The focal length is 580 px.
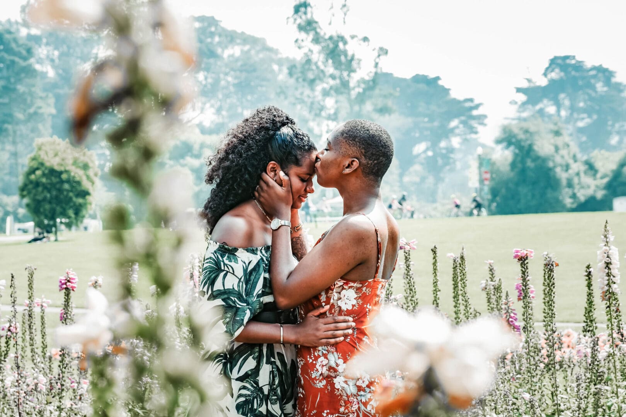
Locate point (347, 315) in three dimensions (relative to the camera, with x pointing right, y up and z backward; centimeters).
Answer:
(14, -44, -241)

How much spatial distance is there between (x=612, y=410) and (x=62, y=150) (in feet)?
16.7

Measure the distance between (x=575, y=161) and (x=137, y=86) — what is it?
46.8 m

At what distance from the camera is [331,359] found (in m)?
2.32

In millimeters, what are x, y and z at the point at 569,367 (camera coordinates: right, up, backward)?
(2452, -1518, -5562)

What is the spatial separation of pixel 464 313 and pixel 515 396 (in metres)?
0.90

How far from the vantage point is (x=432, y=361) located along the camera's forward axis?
2.21 ft

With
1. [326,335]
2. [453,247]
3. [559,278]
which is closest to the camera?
[326,335]

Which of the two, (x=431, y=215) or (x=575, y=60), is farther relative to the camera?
(x=575, y=60)

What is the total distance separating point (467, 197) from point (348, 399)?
6926 cm

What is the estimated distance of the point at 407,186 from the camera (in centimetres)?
7156

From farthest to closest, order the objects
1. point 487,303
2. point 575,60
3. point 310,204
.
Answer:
point 575,60 > point 310,204 > point 487,303

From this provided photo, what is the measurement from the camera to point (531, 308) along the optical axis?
4.73 m

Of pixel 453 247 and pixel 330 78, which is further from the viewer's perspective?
pixel 330 78

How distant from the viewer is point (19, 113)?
55.4m

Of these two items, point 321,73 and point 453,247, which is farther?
point 321,73

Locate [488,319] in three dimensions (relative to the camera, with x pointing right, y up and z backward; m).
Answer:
(0.23, -0.15, -0.77)

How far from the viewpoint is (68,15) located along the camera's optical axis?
48 cm

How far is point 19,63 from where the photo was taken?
150 feet

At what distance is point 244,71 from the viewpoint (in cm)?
7375

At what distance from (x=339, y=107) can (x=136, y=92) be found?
5760 centimetres

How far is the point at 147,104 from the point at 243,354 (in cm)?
193

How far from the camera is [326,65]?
57.4 metres
